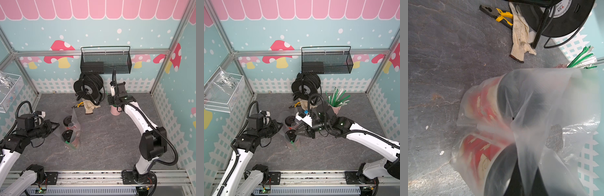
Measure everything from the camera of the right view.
**The spot at (x=417, y=24) to the straw wrappers seen at (x=582, y=63), how far?**
The 3D distance between the spot at (x=417, y=24) and the straw wrappers seen at (x=582, y=63) comes to 55.8 cm.

**Which is farther away in this picture, the straw wrappers seen at (x=582, y=63) or the spot at (x=417, y=24)?**
Out of the straw wrappers seen at (x=582, y=63) and the spot at (x=417, y=24), the one further from the camera is the straw wrappers seen at (x=582, y=63).

**What's the depth to the spot at (x=446, y=120)?**
The camera is separated from the spot at (x=446, y=120) by 27.0 cm.

**I'd like the distance from the camera to the spot at (x=488, y=72).**
Looking through the camera, the spot at (x=488, y=72) is about 33.5 cm away.

